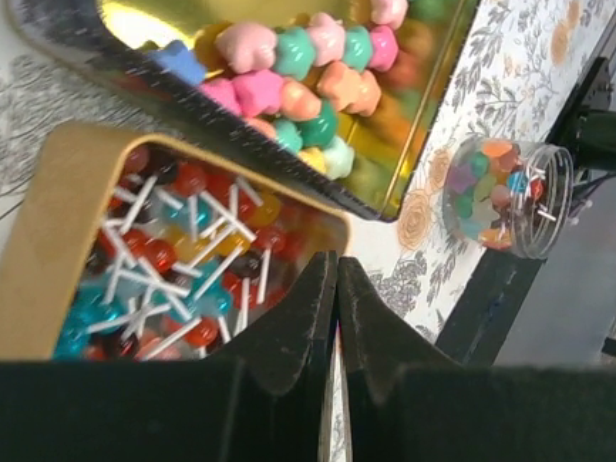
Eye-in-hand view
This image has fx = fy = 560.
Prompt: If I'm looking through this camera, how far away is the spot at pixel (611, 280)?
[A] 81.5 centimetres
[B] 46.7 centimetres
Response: A

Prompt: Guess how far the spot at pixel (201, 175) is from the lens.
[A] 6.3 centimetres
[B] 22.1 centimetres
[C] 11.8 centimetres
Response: B

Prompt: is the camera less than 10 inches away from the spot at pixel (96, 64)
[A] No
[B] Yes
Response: B

